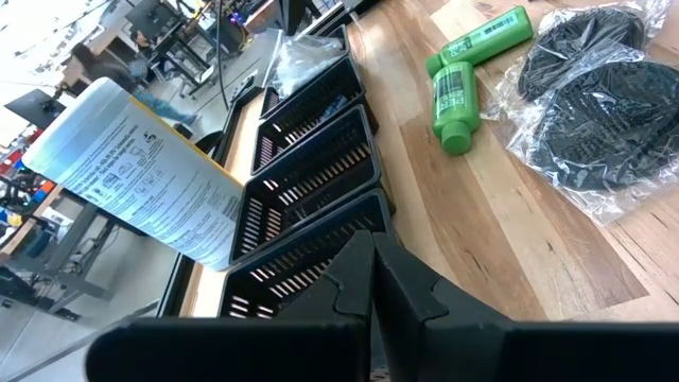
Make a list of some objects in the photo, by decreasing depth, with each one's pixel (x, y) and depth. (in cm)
computer monitor: [39, 108], 328.2 cm
black plastic basket: [272, 103], 50.9 cm
clear plastic bag: [299, 58], 46.2 cm
black plastic basket: [340, 88], 43.6 cm
black plastic basket: [340, 162], 37.1 cm
green bottle: [512, 28], 30.3 cm
white wipes canister: [107, 148], 29.7 cm
black plastic basket: [262, 284], 29.7 cm
green bottle: [456, 109], 28.0 cm
black item in plastic bag: [553, 54], 27.0 cm
black item in plastic bag: [612, 126], 20.5 cm

